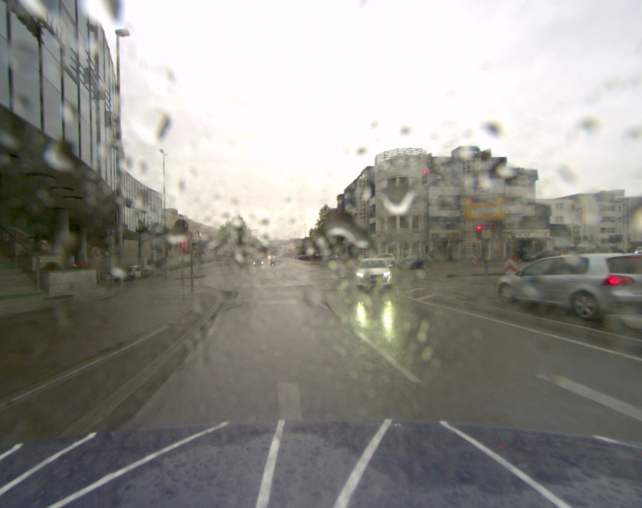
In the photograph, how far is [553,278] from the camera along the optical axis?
8.58 meters

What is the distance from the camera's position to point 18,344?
5507mm

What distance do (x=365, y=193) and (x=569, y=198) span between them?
157ft

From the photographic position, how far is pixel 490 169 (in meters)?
55.3

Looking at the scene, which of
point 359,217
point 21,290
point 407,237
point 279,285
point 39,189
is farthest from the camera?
point 359,217

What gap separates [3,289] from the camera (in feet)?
26.7

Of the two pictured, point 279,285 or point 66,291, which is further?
point 279,285

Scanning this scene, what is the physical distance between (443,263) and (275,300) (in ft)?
79.5

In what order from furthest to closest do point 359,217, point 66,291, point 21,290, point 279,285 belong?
point 359,217
point 279,285
point 66,291
point 21,290

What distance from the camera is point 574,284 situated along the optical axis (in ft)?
25.9

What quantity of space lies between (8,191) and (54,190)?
261cm

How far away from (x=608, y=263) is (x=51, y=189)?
19.9 meters

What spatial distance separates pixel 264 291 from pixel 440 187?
45.1 m

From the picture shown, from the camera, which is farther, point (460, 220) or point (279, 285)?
point (460, 220)

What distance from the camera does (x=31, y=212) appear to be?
63.1ft

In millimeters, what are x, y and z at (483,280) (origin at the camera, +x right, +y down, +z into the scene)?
(7635, 1278, 16215)

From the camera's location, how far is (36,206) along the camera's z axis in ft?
58.1

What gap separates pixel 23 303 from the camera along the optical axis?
8.11m

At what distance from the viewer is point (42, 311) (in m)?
8.24

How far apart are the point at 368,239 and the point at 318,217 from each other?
2019cm

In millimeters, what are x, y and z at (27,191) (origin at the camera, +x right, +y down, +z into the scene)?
(-14396, -3053, 13818)

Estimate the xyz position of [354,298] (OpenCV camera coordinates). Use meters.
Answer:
(1.16, 1.68, 12.18)

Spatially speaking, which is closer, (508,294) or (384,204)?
(508,294)
